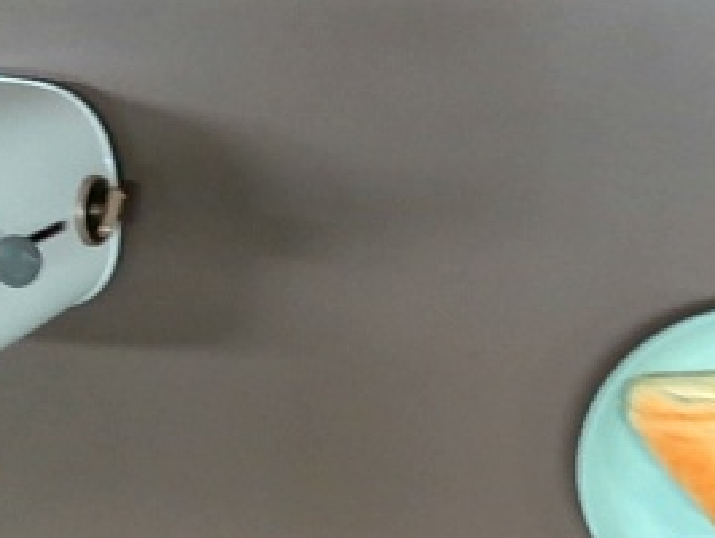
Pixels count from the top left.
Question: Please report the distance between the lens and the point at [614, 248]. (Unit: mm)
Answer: 557 mm

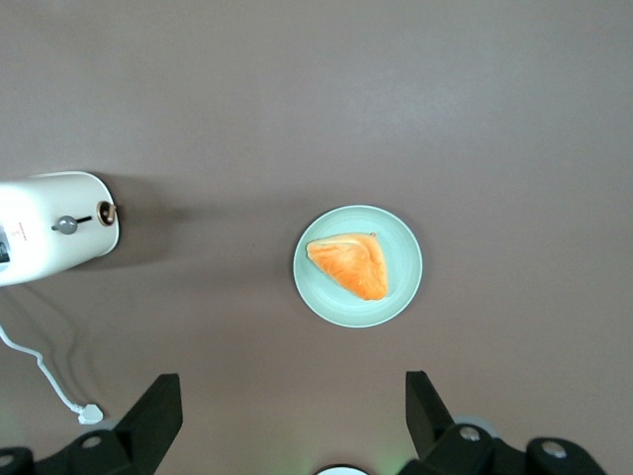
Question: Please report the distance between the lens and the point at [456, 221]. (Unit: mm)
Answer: 589 mm

